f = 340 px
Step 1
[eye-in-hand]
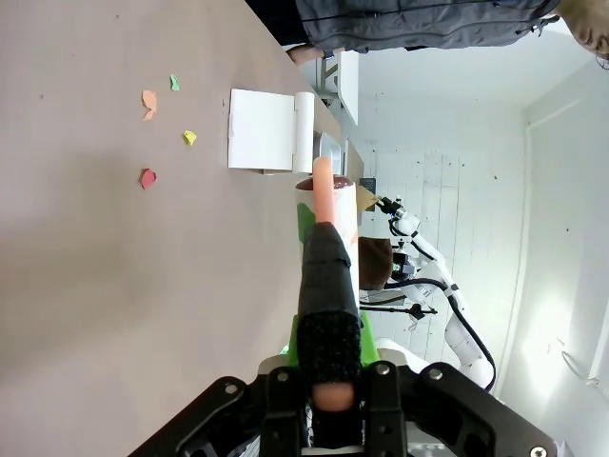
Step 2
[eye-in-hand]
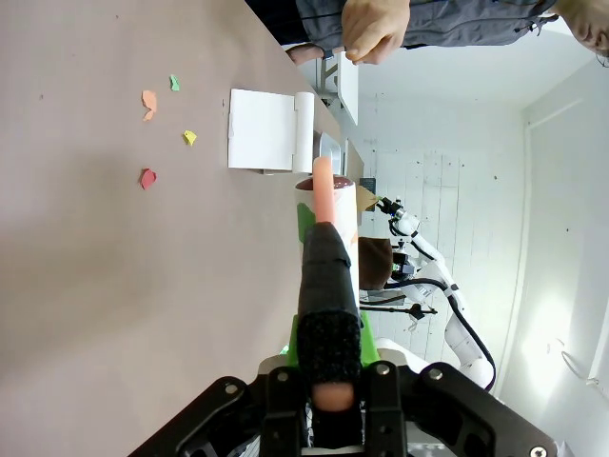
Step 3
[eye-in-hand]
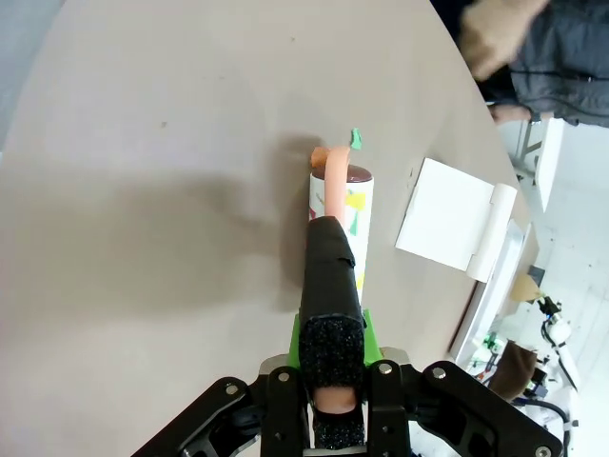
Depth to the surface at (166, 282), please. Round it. roughly 18 cm
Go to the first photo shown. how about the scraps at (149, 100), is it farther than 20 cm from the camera yes
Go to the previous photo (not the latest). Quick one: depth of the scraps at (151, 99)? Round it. roughly 26 cm
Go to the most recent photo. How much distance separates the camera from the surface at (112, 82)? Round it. roughly 13 cm
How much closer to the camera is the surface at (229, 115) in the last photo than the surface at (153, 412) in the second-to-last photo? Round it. 10 cm
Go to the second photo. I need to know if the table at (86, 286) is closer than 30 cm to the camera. yes
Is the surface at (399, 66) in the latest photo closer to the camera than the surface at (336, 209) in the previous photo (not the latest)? no
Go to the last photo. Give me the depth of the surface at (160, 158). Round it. roughly 16 cm
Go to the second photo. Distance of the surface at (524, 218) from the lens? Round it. roughly 390 cm
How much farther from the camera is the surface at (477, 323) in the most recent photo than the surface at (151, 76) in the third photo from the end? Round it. 60 cm
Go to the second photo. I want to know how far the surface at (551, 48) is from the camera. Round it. roughly 217 cm
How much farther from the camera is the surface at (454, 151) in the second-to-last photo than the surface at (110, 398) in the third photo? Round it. 391 cm
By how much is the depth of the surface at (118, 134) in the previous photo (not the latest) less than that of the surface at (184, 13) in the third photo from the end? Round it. 5 cm
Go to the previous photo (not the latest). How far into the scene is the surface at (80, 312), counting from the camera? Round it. roughly 20 cm
